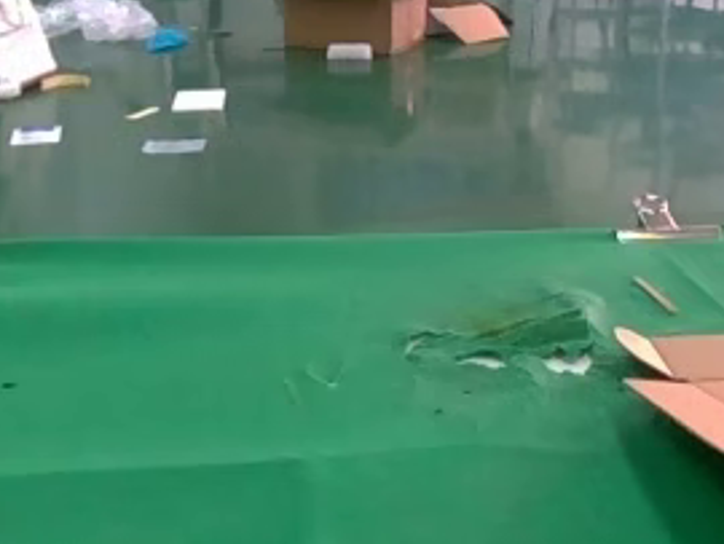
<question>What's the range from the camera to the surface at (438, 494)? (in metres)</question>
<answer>0.487 m.</answer>
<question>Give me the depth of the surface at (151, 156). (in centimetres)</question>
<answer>Maybe 315.9 cm.</answer>
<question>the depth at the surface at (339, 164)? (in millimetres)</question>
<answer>Roughly 3086 mm from the viewpoint.</answer>
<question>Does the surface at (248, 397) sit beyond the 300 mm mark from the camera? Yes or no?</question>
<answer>yes</answer>
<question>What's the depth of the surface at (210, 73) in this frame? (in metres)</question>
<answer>Depth: 3.881 m.</answer>
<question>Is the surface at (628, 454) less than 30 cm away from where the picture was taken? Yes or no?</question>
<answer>no</answer>
